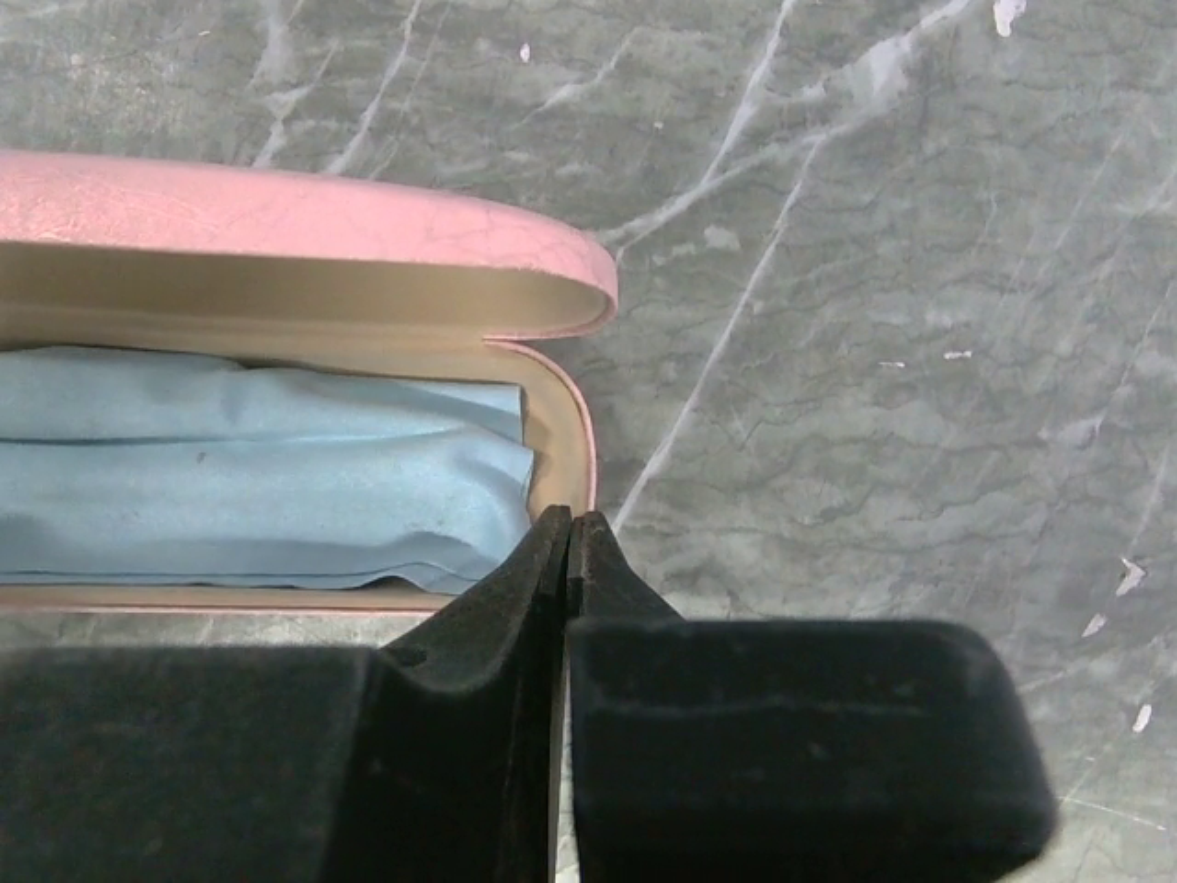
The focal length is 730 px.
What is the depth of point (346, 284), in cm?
14.4
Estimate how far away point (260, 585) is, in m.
0.163
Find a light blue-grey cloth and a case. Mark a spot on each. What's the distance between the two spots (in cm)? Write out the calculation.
Light blue-grey cloth: at (157, 468), depth: about 15.6 cm
Case: at (438, 313), depth: about 15.1 cm
Offset across the image: about 7.1 cm
Depth offset = 15.6 - 15.1 = 0.5 cm
Straight-line distance = sqrt(offset across the image^2 + depth offset^2) = sqrt(7.1^2 + 0.5^2) = 7.1 cm
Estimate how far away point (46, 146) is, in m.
0.162
